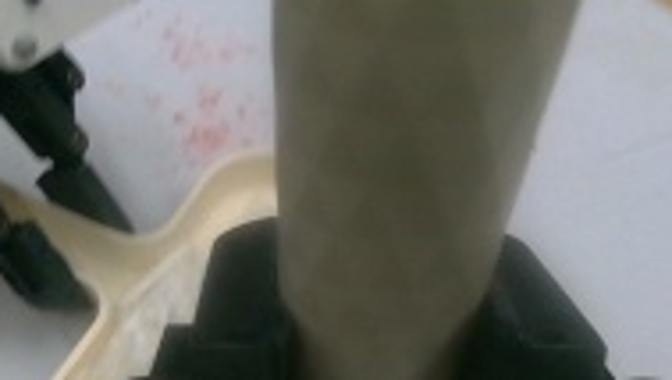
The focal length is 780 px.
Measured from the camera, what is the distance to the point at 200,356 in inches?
2.95

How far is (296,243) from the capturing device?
0.259 ft

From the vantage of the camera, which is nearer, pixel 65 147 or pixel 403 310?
pixel 403 310

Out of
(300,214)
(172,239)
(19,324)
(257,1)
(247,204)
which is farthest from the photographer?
(257,1)

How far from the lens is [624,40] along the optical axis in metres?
0.482

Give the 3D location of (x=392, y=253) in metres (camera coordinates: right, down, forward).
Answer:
(0.005, 0.006, 0.074)

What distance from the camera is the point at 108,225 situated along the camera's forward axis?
0.279 metres

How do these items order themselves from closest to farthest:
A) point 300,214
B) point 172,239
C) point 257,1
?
point 300,214
point 172,239
point 257,1

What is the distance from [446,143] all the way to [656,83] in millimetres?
423

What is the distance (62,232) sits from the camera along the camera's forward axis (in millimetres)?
281

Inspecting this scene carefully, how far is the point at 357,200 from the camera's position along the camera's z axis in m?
0.071

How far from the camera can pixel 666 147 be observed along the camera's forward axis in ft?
1.323

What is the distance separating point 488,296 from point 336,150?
0.030 metres

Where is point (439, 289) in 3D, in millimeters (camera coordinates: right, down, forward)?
(10, 10, 78)

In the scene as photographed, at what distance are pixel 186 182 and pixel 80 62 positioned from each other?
110 millimetres

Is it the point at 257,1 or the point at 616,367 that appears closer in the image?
the point at 616,367

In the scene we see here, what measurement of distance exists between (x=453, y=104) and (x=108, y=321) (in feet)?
0.743

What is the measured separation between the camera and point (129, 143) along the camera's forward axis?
35.2 centimetres

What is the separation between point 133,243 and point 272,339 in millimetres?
217

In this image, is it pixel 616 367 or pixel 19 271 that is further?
pixel 616 367

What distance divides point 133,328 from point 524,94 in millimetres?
226

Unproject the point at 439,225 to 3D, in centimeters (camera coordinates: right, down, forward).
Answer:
(0.9, 0.3, 7.2)

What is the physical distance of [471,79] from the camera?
2.44 inches
